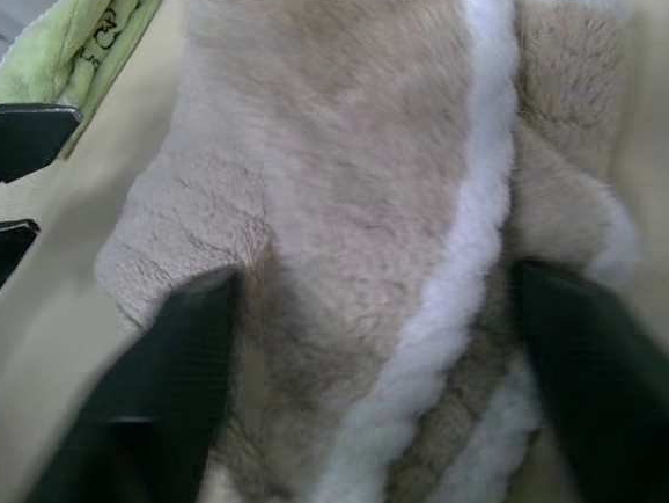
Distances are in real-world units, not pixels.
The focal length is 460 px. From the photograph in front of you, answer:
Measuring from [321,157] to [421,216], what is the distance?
0.090 ft

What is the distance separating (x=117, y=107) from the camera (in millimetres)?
313

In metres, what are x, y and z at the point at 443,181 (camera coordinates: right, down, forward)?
(0.020, -0.013, 0.085)

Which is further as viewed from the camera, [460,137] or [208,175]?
[208,175]

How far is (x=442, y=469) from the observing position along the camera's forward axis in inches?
3.30

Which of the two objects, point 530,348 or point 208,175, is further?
point 208,175

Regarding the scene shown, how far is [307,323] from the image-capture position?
0.093m

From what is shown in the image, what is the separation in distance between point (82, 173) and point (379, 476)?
30.0 centimetres

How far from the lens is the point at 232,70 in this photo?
0.110 m

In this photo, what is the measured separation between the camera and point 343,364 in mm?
86

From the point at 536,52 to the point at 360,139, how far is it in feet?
0.137

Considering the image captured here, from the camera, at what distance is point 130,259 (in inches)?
4.63

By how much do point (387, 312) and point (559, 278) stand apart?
3.1 cm

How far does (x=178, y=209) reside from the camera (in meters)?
0.116

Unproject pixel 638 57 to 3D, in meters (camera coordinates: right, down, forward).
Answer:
(0.064, -0.041, 0.094)

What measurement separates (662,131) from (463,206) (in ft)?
0.147

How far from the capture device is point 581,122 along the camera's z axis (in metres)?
0.093

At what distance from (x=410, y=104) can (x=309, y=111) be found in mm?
24

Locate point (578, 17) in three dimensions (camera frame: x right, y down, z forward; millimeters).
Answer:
(52, -50, 96)

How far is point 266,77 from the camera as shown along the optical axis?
4.17 inches
